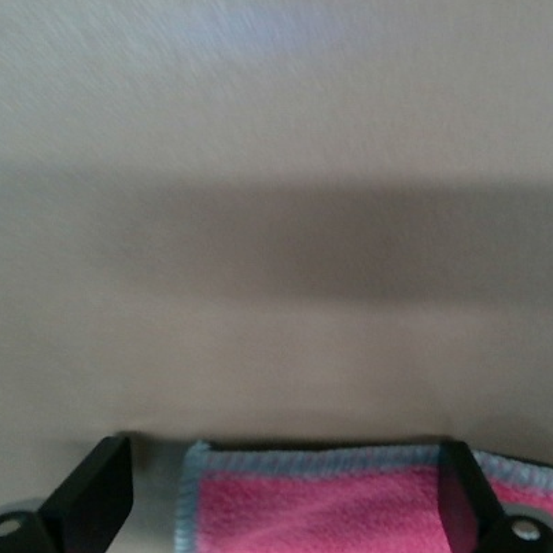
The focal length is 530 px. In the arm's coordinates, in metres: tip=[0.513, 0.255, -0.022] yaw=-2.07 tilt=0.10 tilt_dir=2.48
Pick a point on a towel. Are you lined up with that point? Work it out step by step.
Towel: pixel (336, 520)
Spot straight below the gripper: (291, 453)
Offset right in the picture ≈ 0.013 m
Offset up in the picture ≈ -0.007 m
Picture right, in the arm's axes = (cos(yaw), sin(yaw)) = (cos(-2.07), sin(-2.07)) = (-0.479, -0.878)
Picture up, in the arm's axes = (-sin(yaw), cos(yaw)) = (0.878, -0.479)
Move = offset right × picture right + offset up × picture up = 0.013 × (-0.479, -0.878) + (-0.007) × (0.878, -0.479) = (-0.012, -0.008) m
Target = tip + move = (0.513, 0.255) + (-0.012, -0.008) = (0.501, 0.247) m
Length of the move = √((-0.012)² + (-0.008)²) = 0.014 m
Lined up (within 0.02 m)? 0.014 < 0.02, so yes
